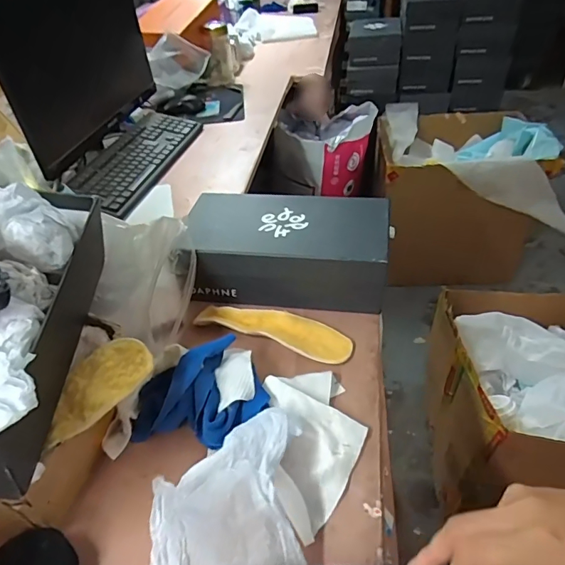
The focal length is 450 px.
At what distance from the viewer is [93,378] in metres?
0.427

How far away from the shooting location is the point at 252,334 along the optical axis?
23.48 inches

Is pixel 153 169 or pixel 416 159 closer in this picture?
pixel 153 169

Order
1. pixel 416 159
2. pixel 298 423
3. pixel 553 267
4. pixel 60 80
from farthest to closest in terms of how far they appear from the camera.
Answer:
pixel 553 267 > pixel 416 159 > pixel 60 80 > pixel 298 423

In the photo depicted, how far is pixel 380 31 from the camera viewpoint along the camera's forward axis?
1640 millimetres

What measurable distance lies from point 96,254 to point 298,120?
122.2cm

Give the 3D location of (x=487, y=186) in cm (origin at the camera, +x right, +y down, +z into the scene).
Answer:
(60.7, -28.1, 136.5)

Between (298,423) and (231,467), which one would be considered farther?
(298,423)

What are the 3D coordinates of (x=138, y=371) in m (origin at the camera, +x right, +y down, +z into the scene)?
(-0.143, 0.089, 0.443)

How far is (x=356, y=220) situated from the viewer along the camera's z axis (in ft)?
2.120

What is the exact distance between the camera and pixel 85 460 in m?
0.452

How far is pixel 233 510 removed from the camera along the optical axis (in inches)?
14.49

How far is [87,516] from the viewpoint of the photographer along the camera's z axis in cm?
43.6

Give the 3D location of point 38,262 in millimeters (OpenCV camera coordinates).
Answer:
(-222, -17, 414)

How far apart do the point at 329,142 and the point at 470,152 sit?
0.556 m

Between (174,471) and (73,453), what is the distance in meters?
0.102

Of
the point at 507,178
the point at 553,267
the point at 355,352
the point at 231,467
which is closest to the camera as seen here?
the point at 231,467

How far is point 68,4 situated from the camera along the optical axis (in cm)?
100.4

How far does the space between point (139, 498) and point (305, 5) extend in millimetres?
2396

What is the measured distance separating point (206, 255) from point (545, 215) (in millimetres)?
1230

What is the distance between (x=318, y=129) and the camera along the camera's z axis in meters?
1.643

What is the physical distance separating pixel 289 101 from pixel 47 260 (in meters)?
1.252
